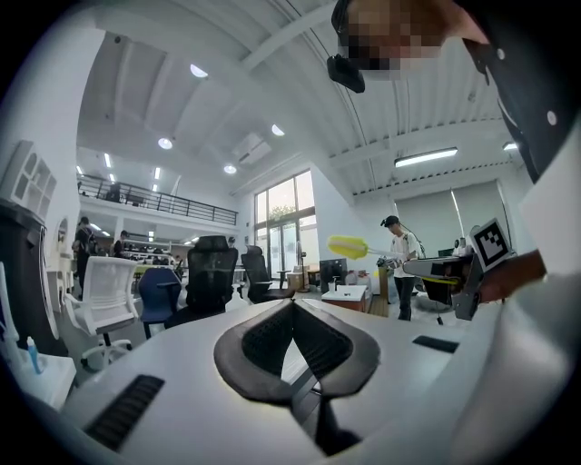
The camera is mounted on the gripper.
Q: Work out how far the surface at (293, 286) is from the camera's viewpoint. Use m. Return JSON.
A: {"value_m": 3.98}
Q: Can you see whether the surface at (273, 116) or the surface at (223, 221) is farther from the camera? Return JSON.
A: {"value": "surface at (223, 221)"}
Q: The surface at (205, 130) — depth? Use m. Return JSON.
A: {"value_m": 3.55}
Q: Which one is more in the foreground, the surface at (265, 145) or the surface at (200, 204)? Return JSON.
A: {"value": "surface at (265, 145)"}
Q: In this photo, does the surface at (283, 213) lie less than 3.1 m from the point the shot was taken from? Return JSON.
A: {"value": false}
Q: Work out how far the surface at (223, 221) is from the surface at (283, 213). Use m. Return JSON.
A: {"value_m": 3.02}
